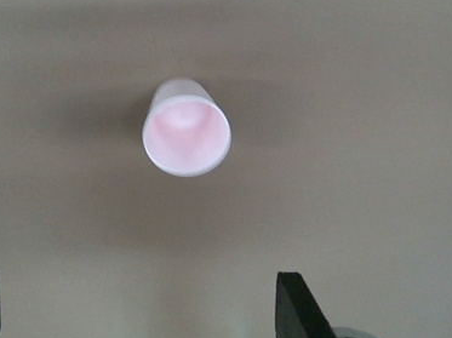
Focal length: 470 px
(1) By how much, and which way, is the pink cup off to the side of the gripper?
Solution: It's 2 cm right.
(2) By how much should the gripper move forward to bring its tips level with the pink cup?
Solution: 31 cm in the pointing direction.
